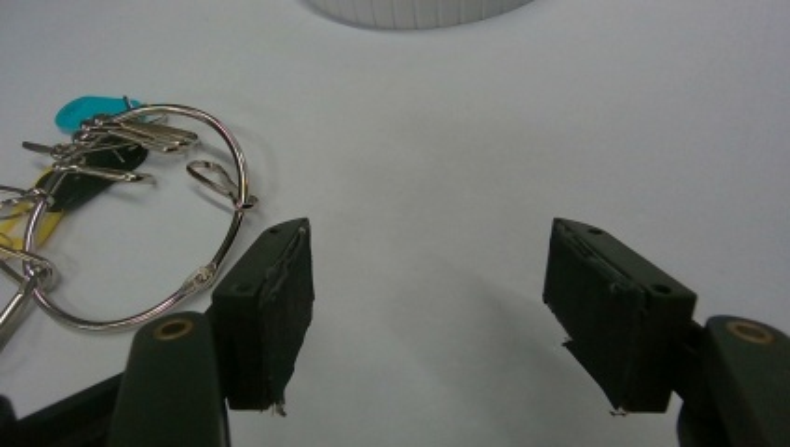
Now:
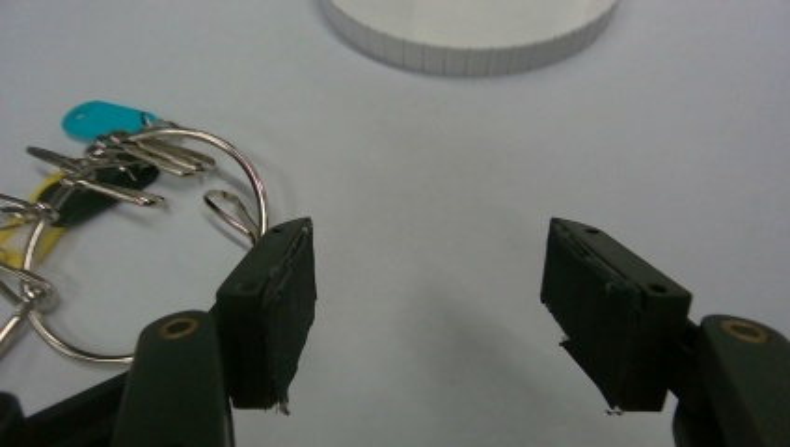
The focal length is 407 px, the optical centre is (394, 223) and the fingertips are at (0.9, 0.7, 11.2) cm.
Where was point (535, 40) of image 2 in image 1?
out of view
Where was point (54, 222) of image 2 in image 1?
[51, 206]
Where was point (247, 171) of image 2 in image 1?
[225, 138]
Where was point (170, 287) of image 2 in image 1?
[162, 256]
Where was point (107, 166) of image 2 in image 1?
[95, 150]
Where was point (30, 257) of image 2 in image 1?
[30, 239]
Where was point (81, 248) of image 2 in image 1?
[78, 229]
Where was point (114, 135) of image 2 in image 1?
[97, 118]
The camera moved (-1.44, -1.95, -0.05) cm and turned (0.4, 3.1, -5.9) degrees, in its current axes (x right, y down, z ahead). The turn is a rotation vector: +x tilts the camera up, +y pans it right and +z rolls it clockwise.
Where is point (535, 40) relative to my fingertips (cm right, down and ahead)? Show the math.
In image 1: out of view, so can't triangulate
Depth ≈ 18.7 cm
Right of the camera ≈ 6.6 cm
Down from the camera ≈ -8.5 cm
From the fingertips = (right, down, depth) − fingertips = (6.6, -8.5, 18.7) − (0.9, 0.7, 11.2) = (5.7, -9.2, 7.5) cm
Between the fingers? no
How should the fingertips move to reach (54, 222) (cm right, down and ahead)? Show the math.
In image 1: (51, 206)
Lens distortion: small
With the camera's turn undone = (51, 206) rotated by (-0.4, -3.1, 5.9) degrees = (15, 170)
Disparity in y = 170 − 222 = -52 px
Pixels from centre = 170 − 223 = -53 px
Depth = (focal length × move down − pixels from centre × move ahead) ÷ disparity = (407 × (-1.95) − (-53) × (-0.05)) ÷ (-52) = (-793.65 − 2.65) ÷ (-52) = -796.3 ÷ (-52) = 15.3 cm
Right of the camera = (x − centre x) × depth ÷ focal length = (54 − 394) × 15.3 ÷ 407 = -12.8 cm
Down from the camera = (y − centre y) × depth ÷ focal length = (222 − 223) × 15.3 ÷ 407 = 0.0 cm
From the fingertips = (right, down, depth) − fingertips = (-12.8, 0.0, 15.3) − (0.9, 0.7, 11.2) = (-13.7, -0.7, 4.1) cm
Between the fingers? no
